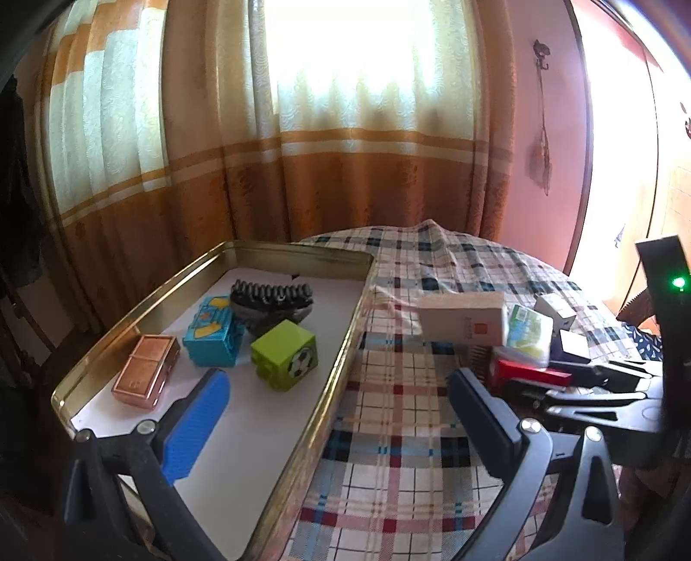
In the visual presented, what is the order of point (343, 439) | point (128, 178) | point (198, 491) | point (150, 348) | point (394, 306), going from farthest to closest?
point (128, 178) > point (394, 306) > point (150, 348) > point (343, 439) > point (198, 491)

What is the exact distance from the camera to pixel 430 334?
22.6 cm

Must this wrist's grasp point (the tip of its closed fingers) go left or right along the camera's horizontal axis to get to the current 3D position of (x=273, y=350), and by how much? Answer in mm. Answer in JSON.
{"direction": "left", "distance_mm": 45}

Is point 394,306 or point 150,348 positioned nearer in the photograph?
point 150,348

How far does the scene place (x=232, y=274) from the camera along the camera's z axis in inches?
12.74

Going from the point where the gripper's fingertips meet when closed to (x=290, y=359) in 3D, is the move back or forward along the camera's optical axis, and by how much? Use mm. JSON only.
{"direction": "forward", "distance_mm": 45}

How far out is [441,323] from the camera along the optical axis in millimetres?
213

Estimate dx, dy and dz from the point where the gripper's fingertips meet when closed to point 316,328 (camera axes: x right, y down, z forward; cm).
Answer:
(-1.9, -0.4, 11.2)

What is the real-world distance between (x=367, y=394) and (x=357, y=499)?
0.085 meters

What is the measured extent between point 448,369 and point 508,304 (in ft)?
0.464

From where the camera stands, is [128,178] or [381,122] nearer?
[381,122]

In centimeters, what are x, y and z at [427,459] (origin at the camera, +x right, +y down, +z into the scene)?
(5.9, 10.8, 14.3)

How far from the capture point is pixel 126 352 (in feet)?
0.605

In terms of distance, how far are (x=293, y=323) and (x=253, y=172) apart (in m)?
0.593

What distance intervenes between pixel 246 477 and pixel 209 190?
2.299 ft

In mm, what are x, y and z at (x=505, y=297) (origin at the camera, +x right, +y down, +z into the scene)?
(212, 3, 285)

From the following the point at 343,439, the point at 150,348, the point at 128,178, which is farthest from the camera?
the point at 128,178

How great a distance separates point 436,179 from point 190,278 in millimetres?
645

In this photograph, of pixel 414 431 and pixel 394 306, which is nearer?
pixel 414 431

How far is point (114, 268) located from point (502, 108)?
145.4cm

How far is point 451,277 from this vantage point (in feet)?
1.083

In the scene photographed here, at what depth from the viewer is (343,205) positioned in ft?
2.231

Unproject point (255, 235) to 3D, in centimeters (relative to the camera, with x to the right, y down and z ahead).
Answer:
(-24.7, -18.0, 75.2)

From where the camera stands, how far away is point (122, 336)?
0.588 feet

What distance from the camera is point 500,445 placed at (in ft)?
0.198

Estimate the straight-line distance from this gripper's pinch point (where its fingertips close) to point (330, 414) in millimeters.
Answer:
40

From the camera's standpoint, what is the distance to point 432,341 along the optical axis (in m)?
0.236
